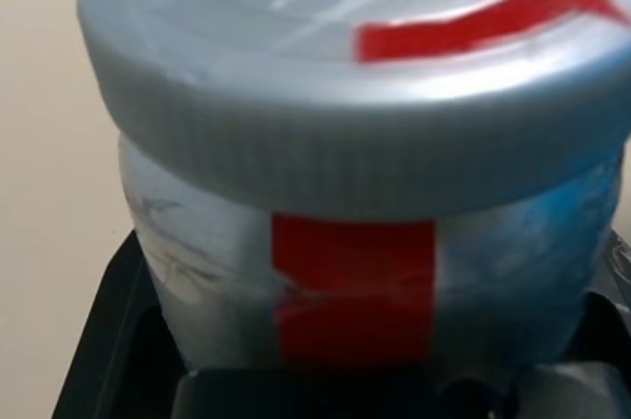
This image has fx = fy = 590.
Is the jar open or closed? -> closed
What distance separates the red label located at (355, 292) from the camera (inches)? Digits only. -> 2.4
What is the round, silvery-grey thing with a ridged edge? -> a screw-on lid
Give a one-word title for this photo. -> Jar
